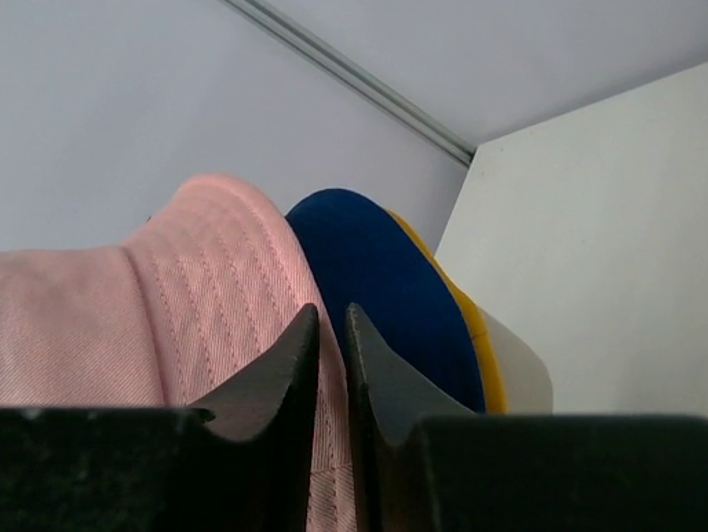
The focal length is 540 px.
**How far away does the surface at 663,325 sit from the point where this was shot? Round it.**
roughly 51 cm

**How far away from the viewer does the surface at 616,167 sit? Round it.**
roughly 66 cm

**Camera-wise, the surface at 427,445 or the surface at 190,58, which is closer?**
the surface at 427,445

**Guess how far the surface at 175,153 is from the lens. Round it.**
roughly 80 cm

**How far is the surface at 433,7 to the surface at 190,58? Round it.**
roughly 37 cm

